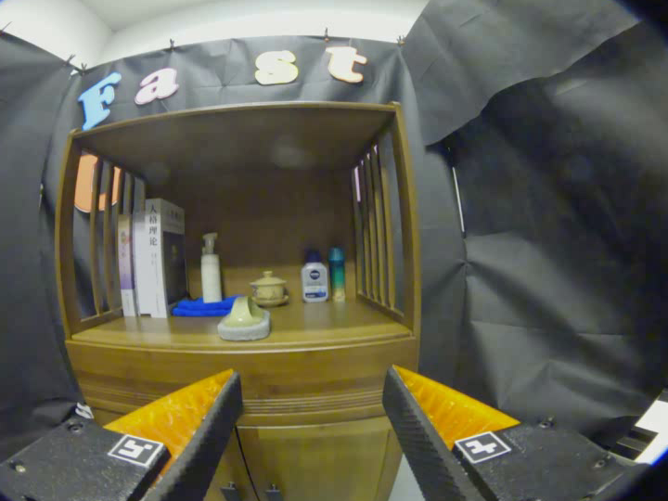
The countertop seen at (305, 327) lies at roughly 18.3 inches from the camera.
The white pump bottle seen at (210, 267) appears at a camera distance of 25.9 inches.
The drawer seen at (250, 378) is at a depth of 14.4 inches.
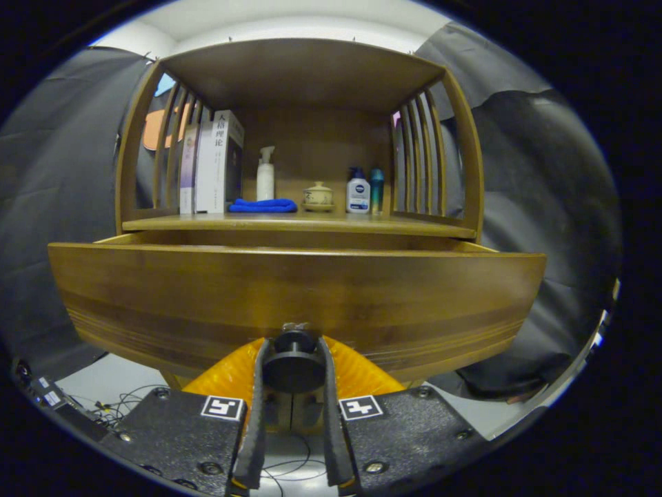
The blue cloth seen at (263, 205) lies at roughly 19.8 inches from the camera.
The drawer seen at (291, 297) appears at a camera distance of 5.2 inches.
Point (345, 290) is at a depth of 5.3 inches.
